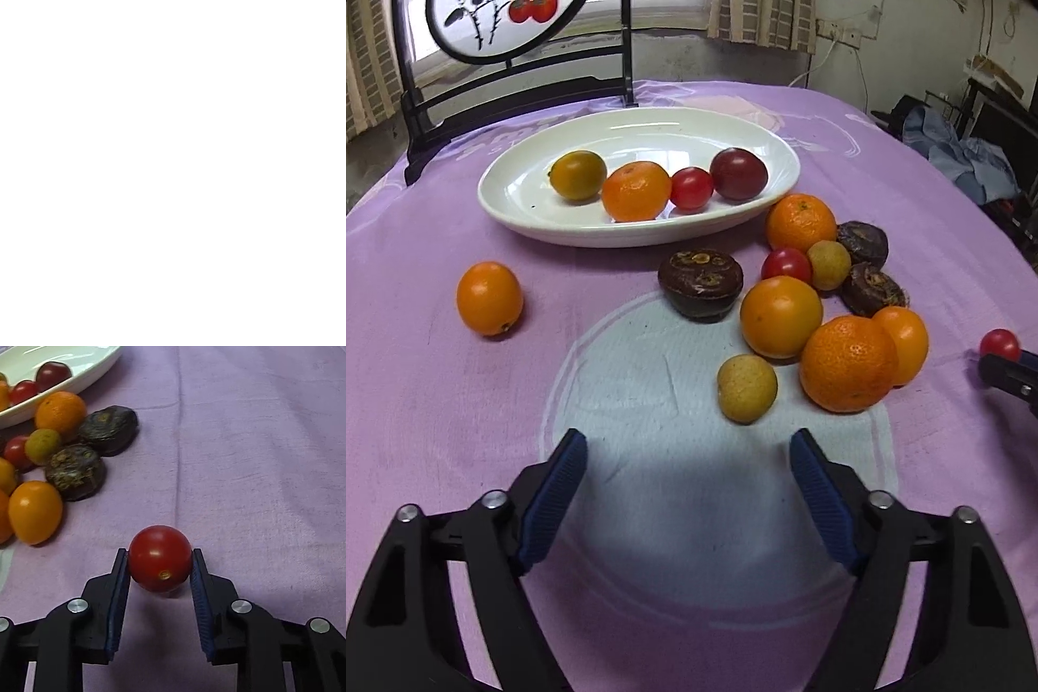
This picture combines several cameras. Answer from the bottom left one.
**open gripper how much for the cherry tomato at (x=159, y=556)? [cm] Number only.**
2.6

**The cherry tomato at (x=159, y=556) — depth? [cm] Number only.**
10.2

